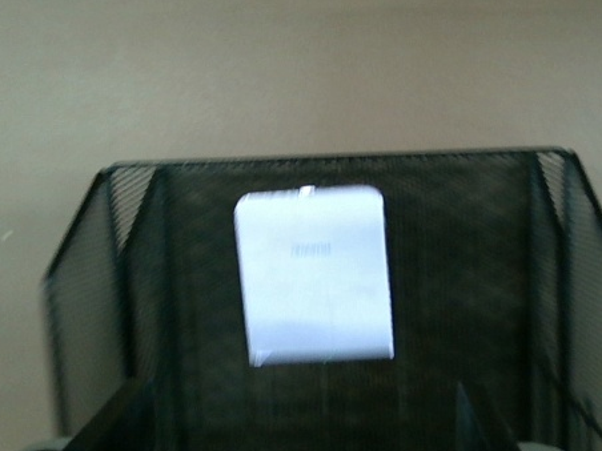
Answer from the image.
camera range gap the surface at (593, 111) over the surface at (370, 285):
2.1 inches
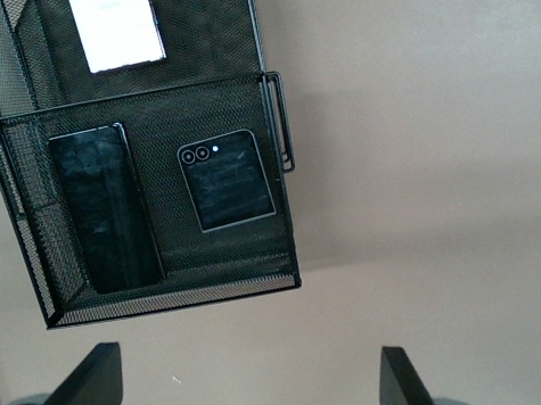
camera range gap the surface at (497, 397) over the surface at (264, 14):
4.7 inches
